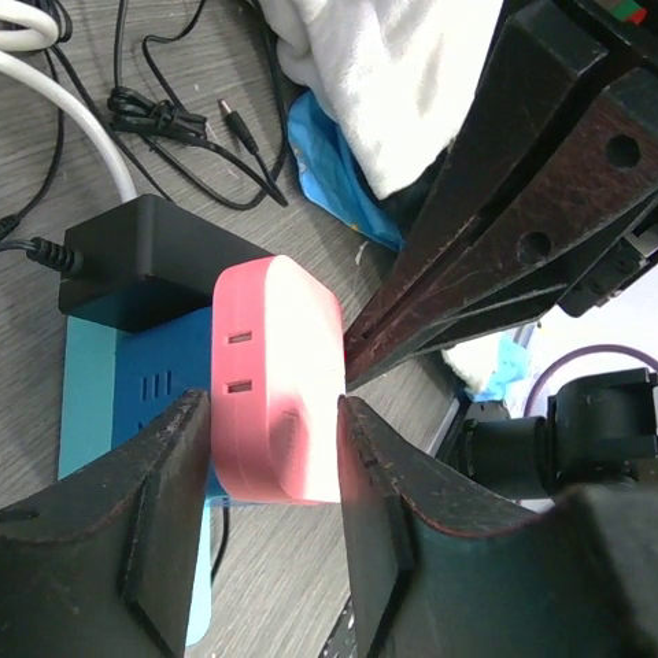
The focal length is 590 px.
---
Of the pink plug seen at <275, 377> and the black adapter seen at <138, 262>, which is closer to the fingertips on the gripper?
the pink plug
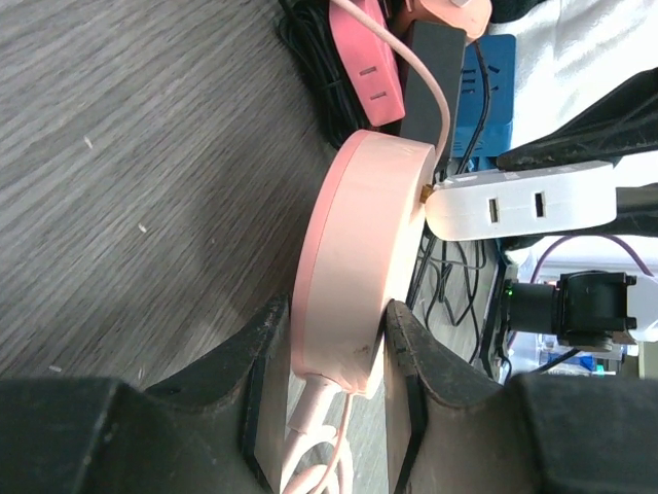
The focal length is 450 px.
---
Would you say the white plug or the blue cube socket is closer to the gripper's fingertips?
the white plug
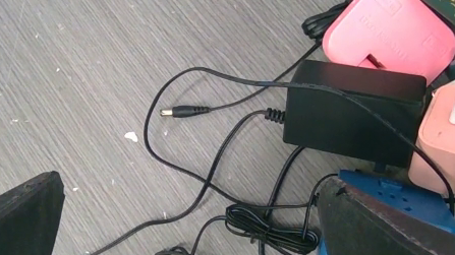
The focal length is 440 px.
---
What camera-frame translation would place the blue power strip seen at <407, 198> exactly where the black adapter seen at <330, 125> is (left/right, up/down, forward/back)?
left: 3.7 cm / up: 3.9 cm / forward: 1.6 cm
